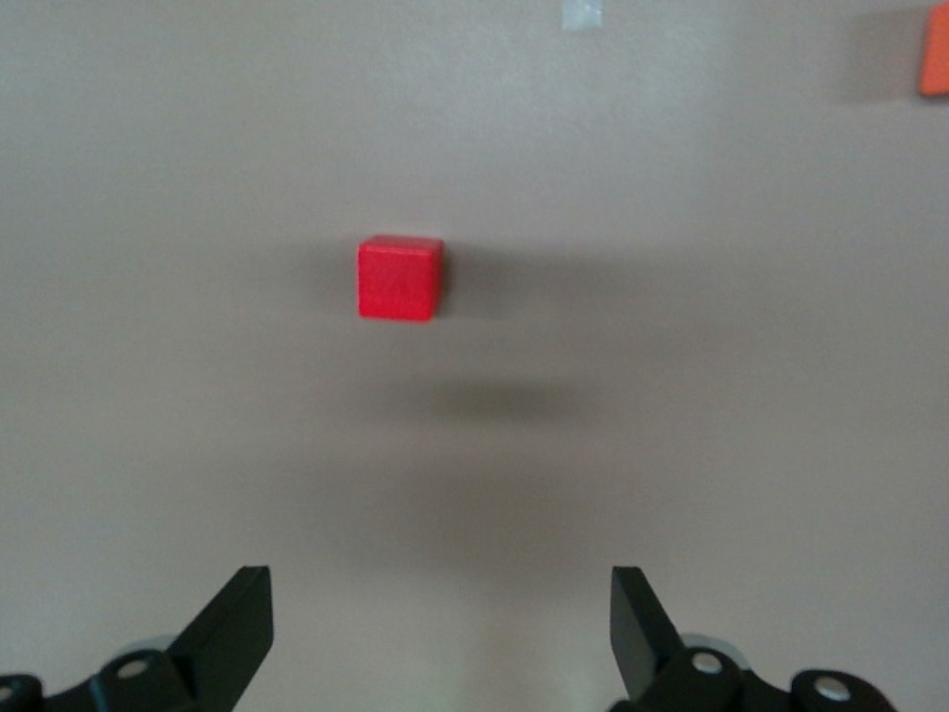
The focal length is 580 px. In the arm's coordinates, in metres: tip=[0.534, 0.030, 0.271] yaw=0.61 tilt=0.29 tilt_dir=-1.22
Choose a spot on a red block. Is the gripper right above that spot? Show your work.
Red block: pixel (401, 267)
Spot straight below the gripper: (492, 310)
Error right in the picture ≈ -0.055 m
Error up in the picture ≈ 0.041 m
Picture right, in the arm's axes = (cos(yaw), sin(yaw)) = (cos(0.61), sin(0.61)) = (0.820, 0.573)
Picture up, in the arm's axes = (-sin(yaw), cos(yaw)) = (-0.573, 0.820)
Move = error right × picture right + error up × picture up = -0.055 × (0.820, 0.573) + 0.041 × (-0.573, 0.820) = (-0.069, 0.002) m
Goal = tip + move = (0.534, 0.030) + (-0.069, 0.002) = (0.465, 0.032) m
Length of the move = √((-0.069)² + 0.002²) = 0.069 m
Lined up (within 0.02 m)? 0.069 ≥ 0.02, so no
